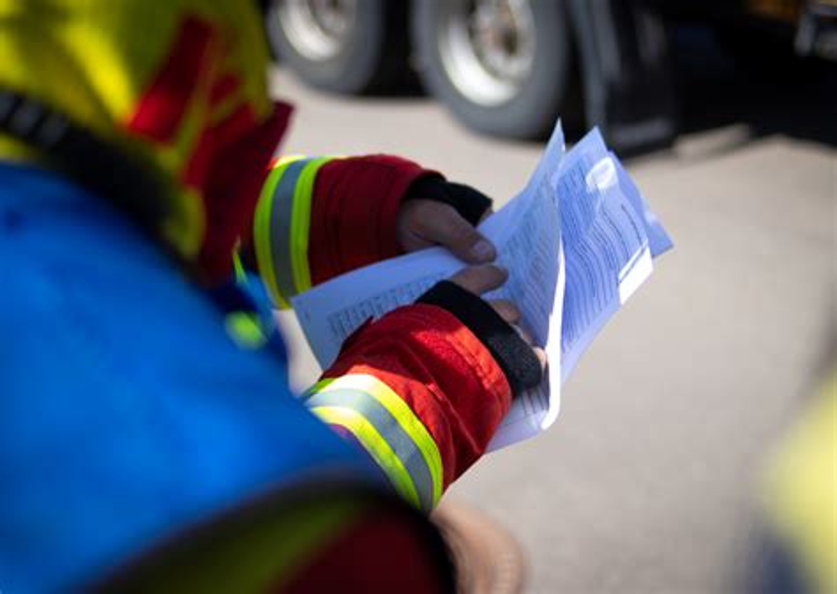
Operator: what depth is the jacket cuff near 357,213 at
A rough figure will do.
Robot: The range from the camera to the jacket cuff near 357,213 is 1.6 m.
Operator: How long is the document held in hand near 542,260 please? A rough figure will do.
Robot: The physical length of the document held in hand near 542,260 comes to roughly 0.3 m.
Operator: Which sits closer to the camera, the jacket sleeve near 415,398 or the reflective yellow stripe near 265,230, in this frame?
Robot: Of the jacket sleeve near 415,398 and the reflective yellow stripe near 265,230, the camera is closer to the jacket sleeve.
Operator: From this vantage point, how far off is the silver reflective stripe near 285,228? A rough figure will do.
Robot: The distance between the camera and the silver reflective stripe near 285,228 comes out to 1.6 m.
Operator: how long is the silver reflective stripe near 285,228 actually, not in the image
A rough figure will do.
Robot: From one end to the other, the silver reflective stripe near 285,228 is roughly 0.1 m.
